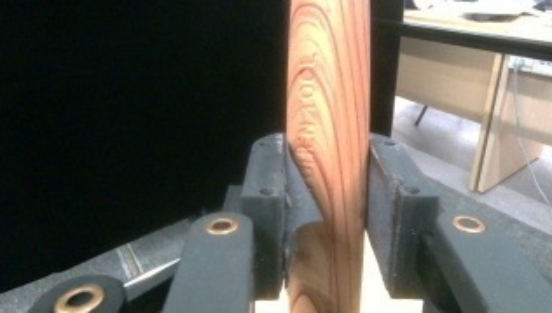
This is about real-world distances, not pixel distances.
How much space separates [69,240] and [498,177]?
1.884 m

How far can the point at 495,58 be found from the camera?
5.013 ft

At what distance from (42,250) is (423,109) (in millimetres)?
2509

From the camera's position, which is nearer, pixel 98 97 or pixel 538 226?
pixel 98 97

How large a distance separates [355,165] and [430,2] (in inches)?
87.14

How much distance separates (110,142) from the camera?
1.132 meters

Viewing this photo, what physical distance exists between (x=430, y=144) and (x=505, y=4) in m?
0.892

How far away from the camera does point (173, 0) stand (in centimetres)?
105.7

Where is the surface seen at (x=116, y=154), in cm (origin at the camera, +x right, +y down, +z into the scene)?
(-47.8, -0.7, 115.6)

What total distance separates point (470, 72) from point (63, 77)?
1.576m

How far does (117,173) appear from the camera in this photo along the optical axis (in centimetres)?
118.4

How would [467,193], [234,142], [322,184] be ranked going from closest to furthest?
[322,184] < [234,142] < [467,193]

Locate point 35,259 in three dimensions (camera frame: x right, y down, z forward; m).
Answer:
(-0.708, 0.304, 1.156)

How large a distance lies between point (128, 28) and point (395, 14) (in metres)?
0.857

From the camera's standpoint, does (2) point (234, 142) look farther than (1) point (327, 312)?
Yes

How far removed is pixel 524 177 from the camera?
1947mm

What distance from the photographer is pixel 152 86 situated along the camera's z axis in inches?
44.51

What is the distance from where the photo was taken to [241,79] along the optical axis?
4.216 ft

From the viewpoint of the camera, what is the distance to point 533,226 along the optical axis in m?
1.619

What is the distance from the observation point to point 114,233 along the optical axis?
126.6 cm

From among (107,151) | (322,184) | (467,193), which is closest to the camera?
(322,184)

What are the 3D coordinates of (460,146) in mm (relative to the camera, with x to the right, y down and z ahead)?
(1131, -65, 2281)

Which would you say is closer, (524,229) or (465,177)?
(524,229)
